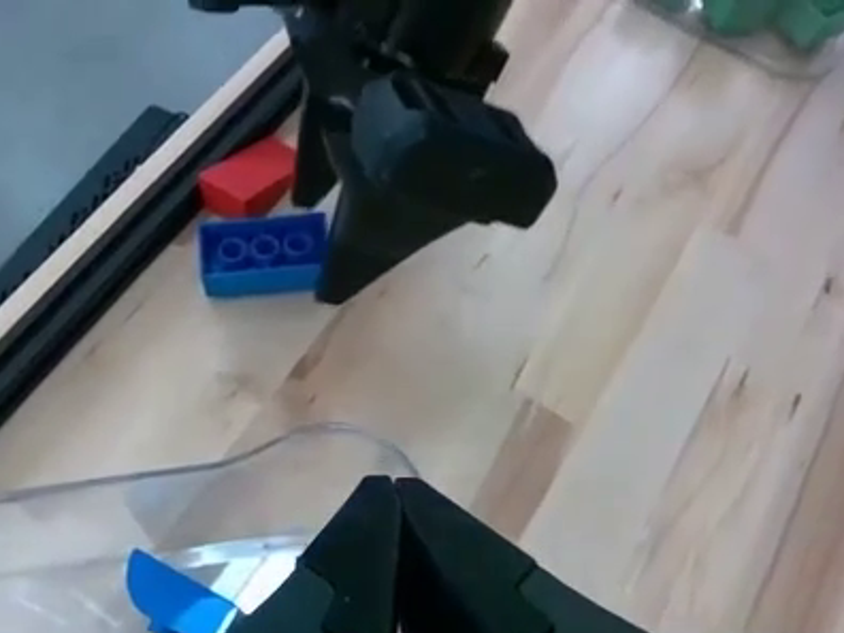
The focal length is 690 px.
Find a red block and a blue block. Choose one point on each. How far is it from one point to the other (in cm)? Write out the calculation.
Red block: at (246, 184), depth ≈ 35.2 cm
Blue block: at (261, 252), depth ≈ 34.4 cm
Offset across the image ≈ 3.8 cm
Depth offset = 35.2 - 34.4 = 0.8 cm
Total distance = √(offset across the image² + depth offset²) = √(3.8² + 0.8²) = 3.9 cm
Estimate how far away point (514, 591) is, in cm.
6.8
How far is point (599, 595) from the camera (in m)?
0.295
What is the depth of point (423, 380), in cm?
33.3
